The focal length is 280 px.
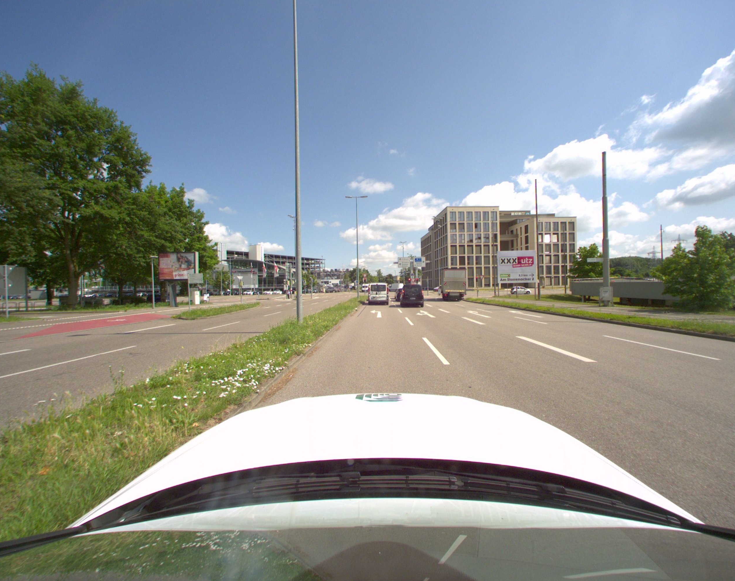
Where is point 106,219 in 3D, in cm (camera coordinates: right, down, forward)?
(-2170, -587, 2407)

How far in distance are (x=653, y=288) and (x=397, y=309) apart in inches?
747

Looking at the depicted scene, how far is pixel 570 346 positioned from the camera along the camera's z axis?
695 cm

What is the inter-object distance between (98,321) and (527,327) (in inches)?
908

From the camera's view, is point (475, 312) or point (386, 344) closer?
point (386, 344)

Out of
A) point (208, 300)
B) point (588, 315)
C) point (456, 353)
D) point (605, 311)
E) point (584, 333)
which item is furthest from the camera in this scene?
point (208, 300)

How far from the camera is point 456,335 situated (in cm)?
883

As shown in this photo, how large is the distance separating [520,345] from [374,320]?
700cm

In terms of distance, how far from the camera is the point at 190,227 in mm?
35810

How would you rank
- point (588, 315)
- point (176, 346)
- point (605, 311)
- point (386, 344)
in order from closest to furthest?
point (386, 344) < point (176, 346) < point (588, 315) < point (605, 311)

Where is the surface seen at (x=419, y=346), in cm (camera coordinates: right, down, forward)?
(133, 142, 715)

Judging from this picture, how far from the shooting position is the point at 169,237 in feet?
101

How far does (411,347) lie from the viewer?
7086 millimetres

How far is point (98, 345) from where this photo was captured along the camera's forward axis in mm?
9084

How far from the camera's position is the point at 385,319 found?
1389cm

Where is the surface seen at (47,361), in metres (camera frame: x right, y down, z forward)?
(-7.59, 1.65, 6.94)

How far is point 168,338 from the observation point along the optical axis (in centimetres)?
987

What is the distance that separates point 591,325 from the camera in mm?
11059

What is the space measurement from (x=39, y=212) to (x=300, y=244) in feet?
70.7

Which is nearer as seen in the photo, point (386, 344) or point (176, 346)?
point (386, 344)

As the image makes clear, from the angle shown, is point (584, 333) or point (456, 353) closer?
point (456, 353)

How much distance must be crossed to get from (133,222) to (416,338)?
30094mm

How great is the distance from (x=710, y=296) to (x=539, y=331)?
34.8ft
